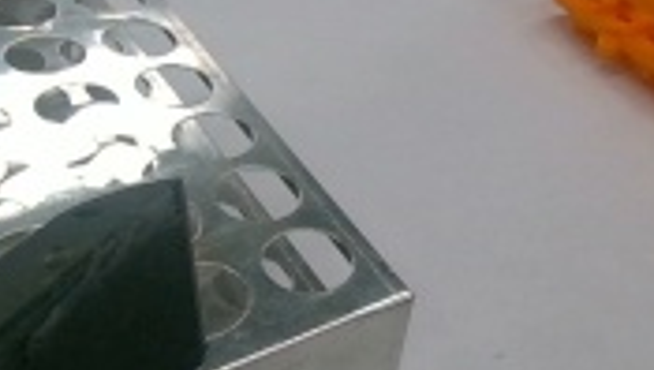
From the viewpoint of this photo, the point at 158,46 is 23.4 centimetres away.
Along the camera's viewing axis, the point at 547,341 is 25.5 centimetres out.
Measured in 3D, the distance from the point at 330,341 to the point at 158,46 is 10.7 centimetres.
